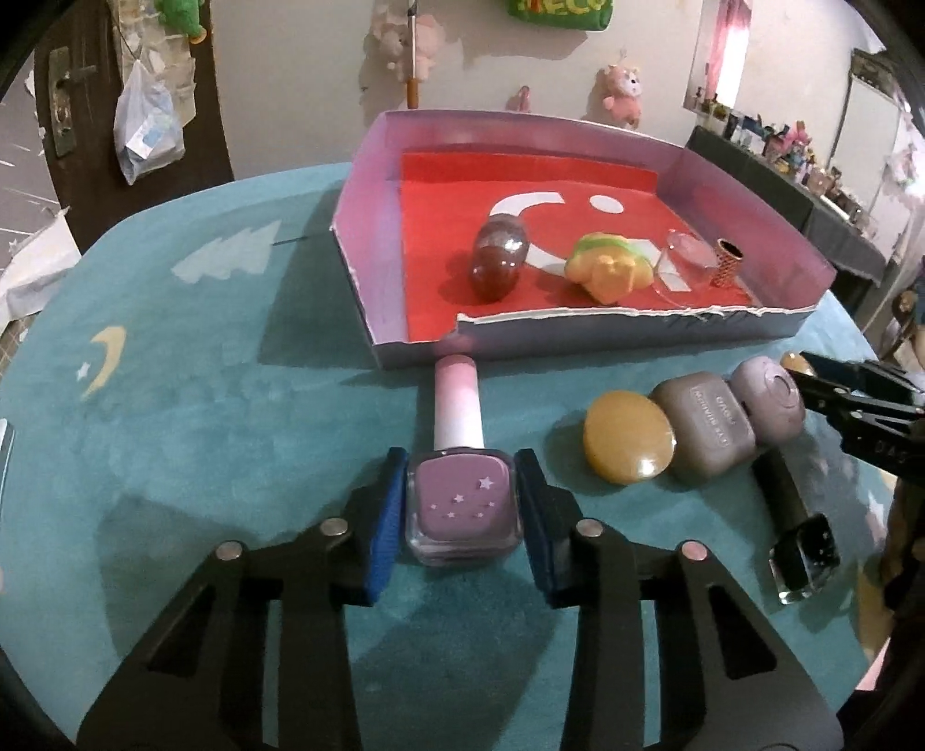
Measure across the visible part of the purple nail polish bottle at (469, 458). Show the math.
Real span ≈ 3.1 cm
Edges: (409, 465), (505, 454)
Apparent span = √((505 − 409)² + (465 − 454)²) = 97 px
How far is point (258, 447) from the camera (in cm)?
12.4
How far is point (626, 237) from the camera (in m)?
0.243
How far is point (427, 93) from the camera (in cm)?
91.6
